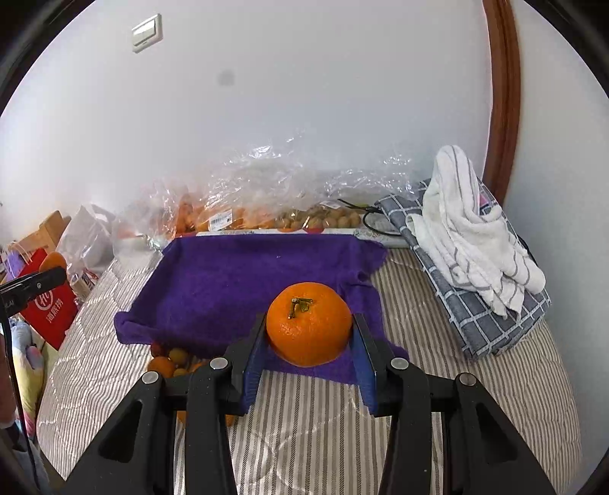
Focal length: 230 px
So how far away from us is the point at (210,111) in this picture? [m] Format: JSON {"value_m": 0.39}
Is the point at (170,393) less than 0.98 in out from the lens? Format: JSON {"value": false}
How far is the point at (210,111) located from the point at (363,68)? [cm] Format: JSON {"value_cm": 32}
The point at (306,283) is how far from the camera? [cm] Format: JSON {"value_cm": 11}
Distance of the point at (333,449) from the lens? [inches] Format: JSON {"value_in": 7}
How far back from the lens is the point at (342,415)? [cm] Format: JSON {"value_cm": 20}
